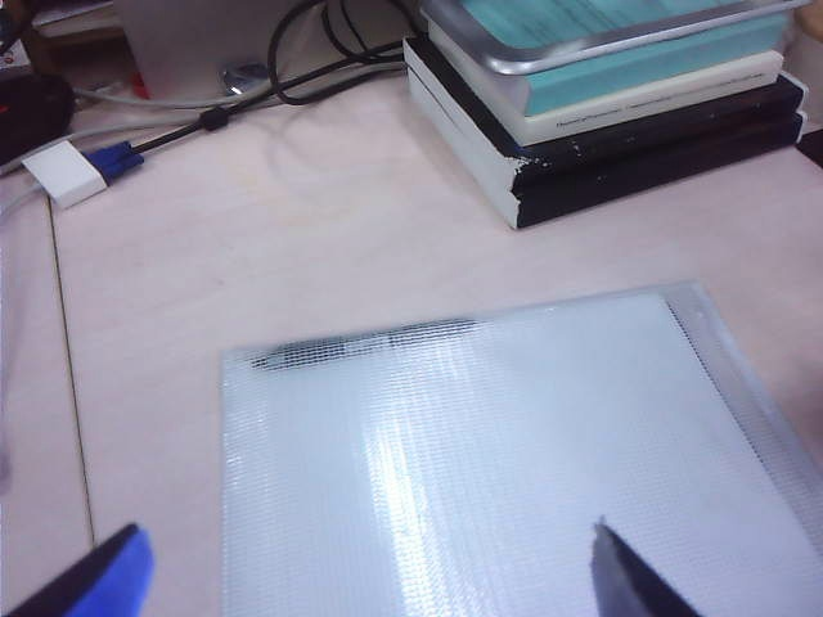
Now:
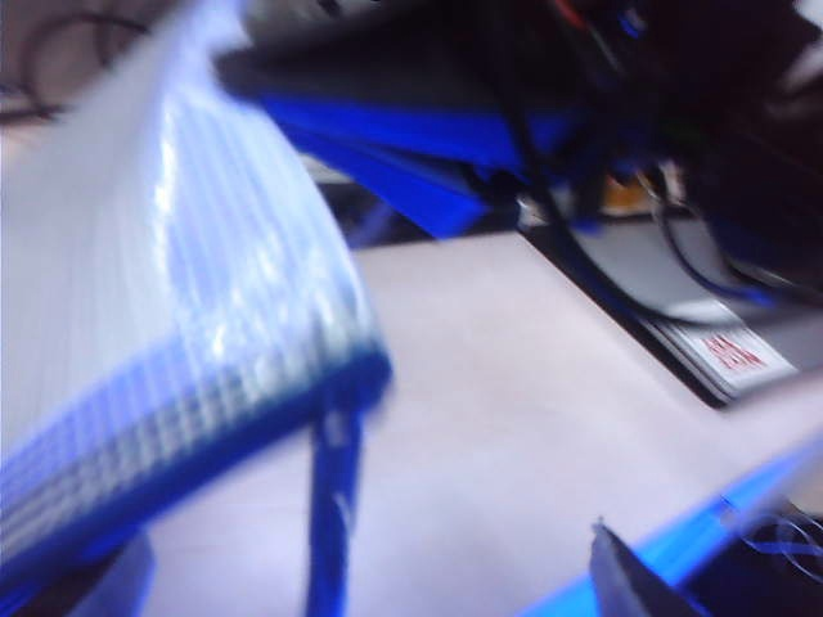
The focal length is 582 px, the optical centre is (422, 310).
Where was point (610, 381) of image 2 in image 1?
out of view
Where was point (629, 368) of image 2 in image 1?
out of view
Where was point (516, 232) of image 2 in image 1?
[791, 146]
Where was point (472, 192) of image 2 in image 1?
out of view
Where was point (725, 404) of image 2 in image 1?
out of view
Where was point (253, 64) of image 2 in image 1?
out of view
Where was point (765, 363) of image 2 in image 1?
out of view
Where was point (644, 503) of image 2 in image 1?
out of view
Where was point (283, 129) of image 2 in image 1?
moved
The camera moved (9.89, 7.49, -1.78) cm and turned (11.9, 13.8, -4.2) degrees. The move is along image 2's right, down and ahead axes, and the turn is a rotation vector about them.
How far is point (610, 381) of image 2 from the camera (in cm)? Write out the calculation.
Match in image 1: out of view, so can't triangulate
Estimated depth ≈ 46.9 cm
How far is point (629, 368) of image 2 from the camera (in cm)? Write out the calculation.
Match in image 1: out of view, so can't triangulate
Estimated depth ≈ 48.9 cm
